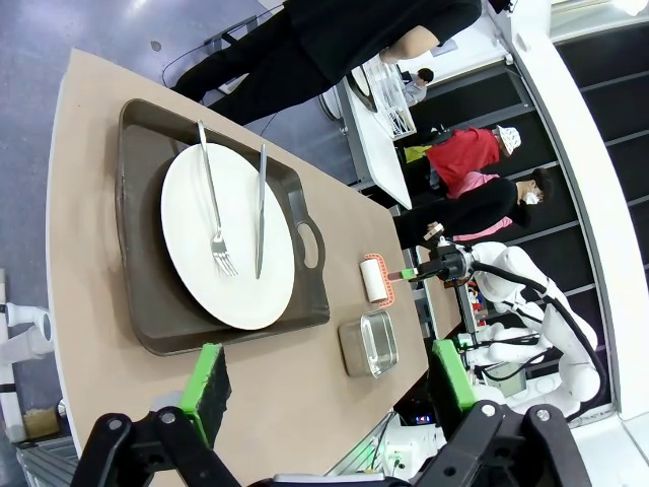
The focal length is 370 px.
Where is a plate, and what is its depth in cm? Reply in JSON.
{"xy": [193, 244], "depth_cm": 41.2}
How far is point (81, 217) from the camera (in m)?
0.301
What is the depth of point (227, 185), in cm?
49.8
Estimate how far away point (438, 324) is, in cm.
216.6
